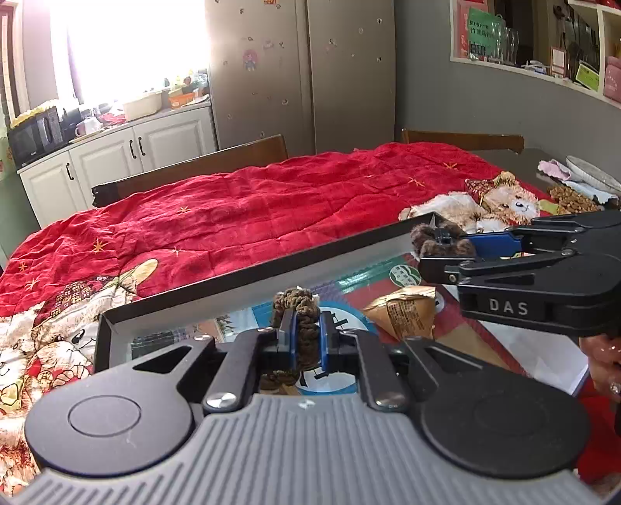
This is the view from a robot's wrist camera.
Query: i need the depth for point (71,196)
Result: About 1325 millimetres.
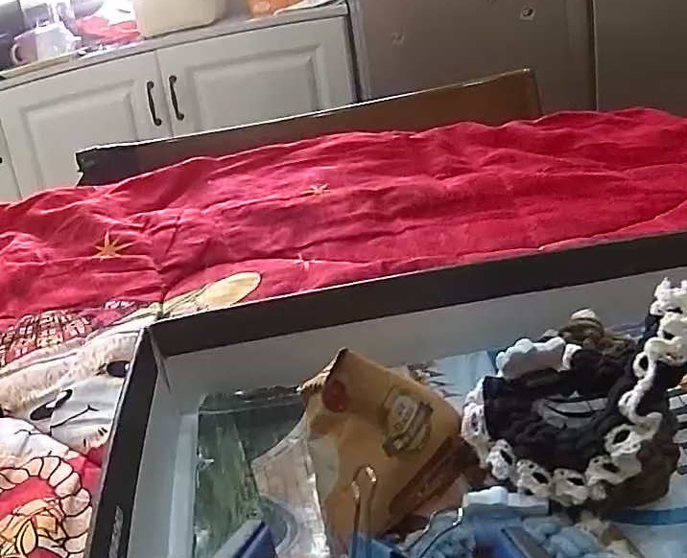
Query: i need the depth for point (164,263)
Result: About 397 millimetres.
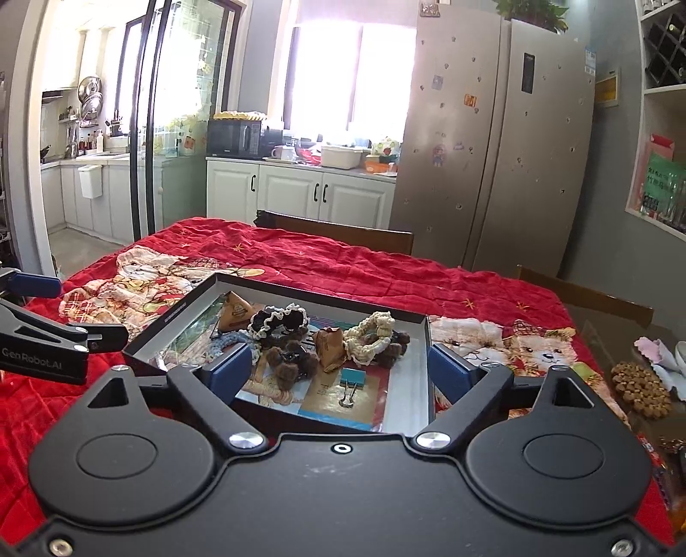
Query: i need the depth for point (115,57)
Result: About 2445 millimetres.
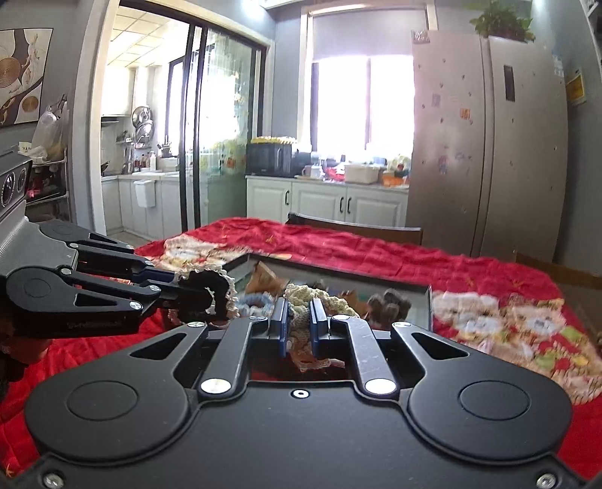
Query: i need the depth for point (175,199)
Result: About 2599 millimetres.
